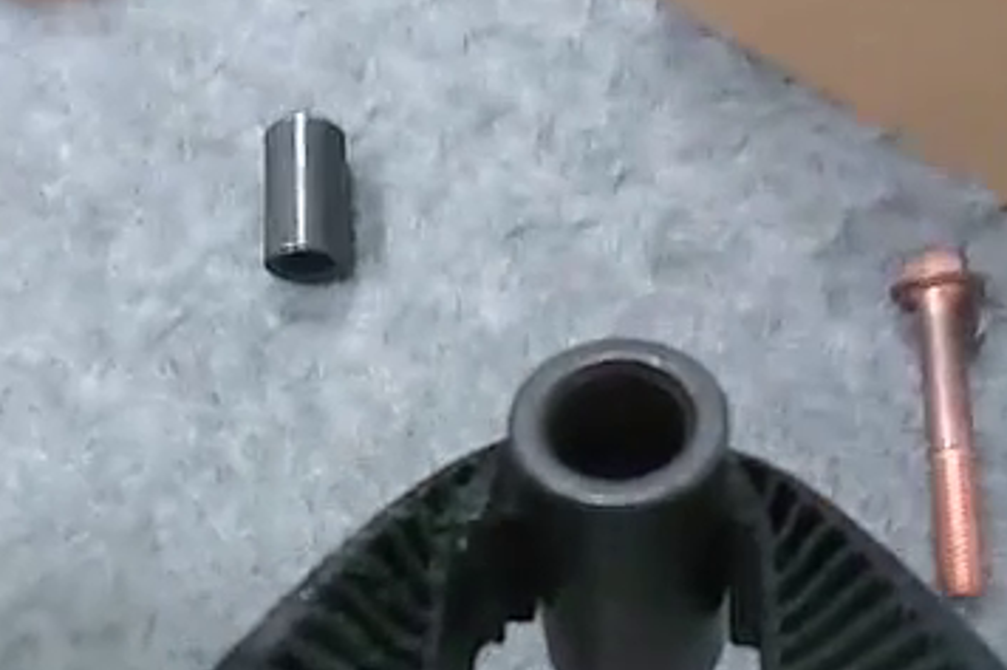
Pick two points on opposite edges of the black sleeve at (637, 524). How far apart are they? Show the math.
Actual size: about 1.9 cm
Endpoints: (526, 532), (727, 519)
Apparent size = sqrt((727 - 526)^2 + (532 - 519)^2) = 201 px
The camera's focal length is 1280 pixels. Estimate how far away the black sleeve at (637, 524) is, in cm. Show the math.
Depth = focal length * actual size / apparent size = 1280 * 1.9 / 201 = 12.1 cm
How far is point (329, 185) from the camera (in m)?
0.280
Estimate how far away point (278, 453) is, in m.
0.266
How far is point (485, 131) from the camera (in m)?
0.299
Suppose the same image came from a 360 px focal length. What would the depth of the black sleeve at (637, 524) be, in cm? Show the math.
Depth = focal length * actual size / apparent size = 360 * 1.9 / 201 = 3.4 cm
